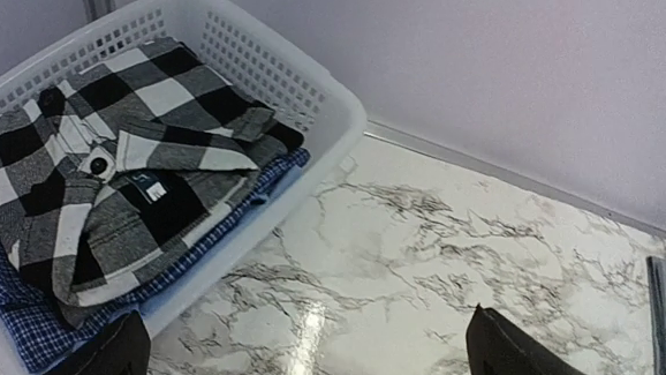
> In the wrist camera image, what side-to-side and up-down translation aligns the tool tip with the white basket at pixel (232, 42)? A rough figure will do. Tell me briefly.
That's 77 mm left and 13 mm up.
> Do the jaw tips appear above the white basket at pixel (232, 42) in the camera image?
No.
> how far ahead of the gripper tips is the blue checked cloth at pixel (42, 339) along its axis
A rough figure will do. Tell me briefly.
45 mm from the fingertips.
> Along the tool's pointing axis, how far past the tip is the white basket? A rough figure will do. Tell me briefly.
335 mm.
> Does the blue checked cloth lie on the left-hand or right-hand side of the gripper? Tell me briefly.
For the blue checked cloth, it's left.
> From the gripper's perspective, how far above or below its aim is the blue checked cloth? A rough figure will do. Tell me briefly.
Go 96 mm down.
